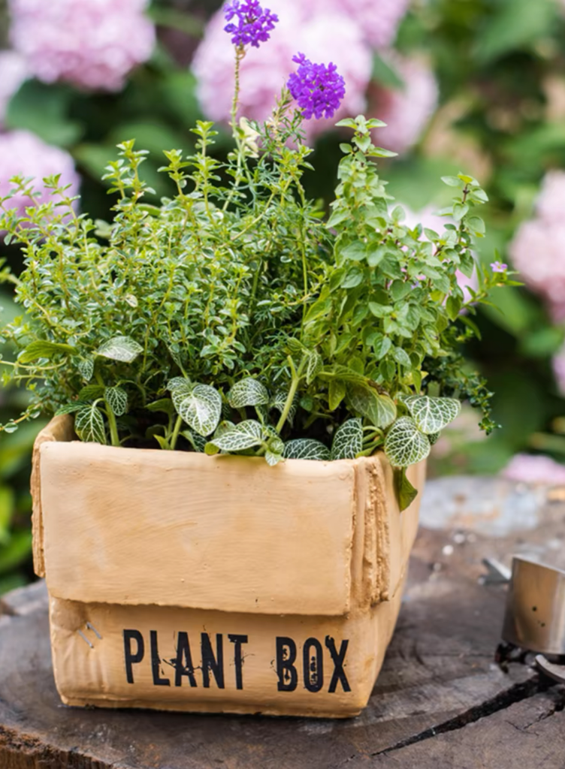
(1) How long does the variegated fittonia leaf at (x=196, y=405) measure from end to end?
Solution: 2.8 cm
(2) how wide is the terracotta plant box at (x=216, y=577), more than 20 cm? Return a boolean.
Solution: false
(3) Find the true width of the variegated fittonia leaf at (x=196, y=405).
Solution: 1.9 cm
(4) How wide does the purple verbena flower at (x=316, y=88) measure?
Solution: 2.2 cm
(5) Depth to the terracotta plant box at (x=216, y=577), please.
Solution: 60.9 cm
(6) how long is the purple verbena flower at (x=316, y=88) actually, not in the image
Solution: 3.1 cm
